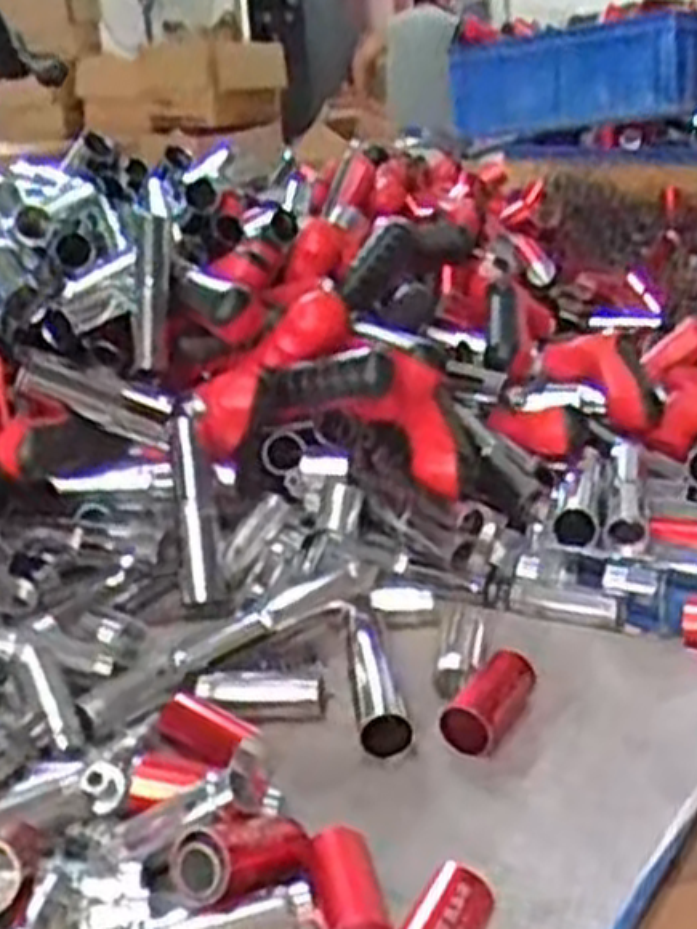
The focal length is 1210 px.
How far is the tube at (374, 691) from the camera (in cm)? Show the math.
Edges: (353, 605), (384, 759)
Actual size: about 8.8 cm
Apparent size = sqrt((384 - 353)^2 + (759 - 605)^2) = 157 px
Distance = focal length * actual size / apparent size = 1210 * 8.8 / 157 = 67.8 cm
